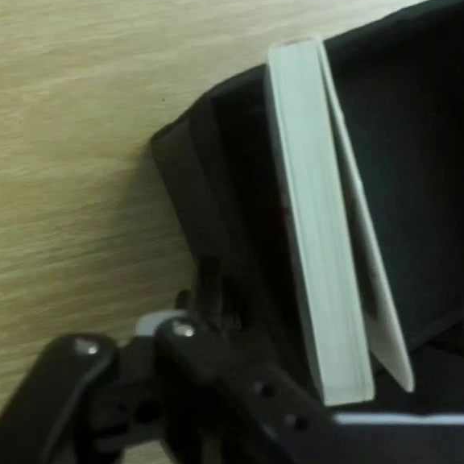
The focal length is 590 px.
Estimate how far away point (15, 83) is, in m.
0.215
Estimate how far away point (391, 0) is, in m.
0.276
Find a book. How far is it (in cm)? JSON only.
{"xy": [344, 297], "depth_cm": 13.7}
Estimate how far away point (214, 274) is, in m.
0.150
